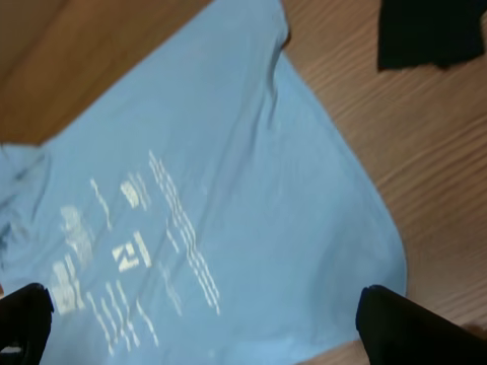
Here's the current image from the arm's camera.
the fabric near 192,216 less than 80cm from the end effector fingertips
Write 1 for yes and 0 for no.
1

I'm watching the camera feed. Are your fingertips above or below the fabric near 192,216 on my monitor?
below

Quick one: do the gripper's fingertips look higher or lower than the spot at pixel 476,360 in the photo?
higher

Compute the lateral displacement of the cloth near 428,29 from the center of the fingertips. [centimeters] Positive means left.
-25.0

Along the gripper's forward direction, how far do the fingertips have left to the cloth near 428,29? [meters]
0.333

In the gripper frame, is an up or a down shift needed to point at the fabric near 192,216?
down

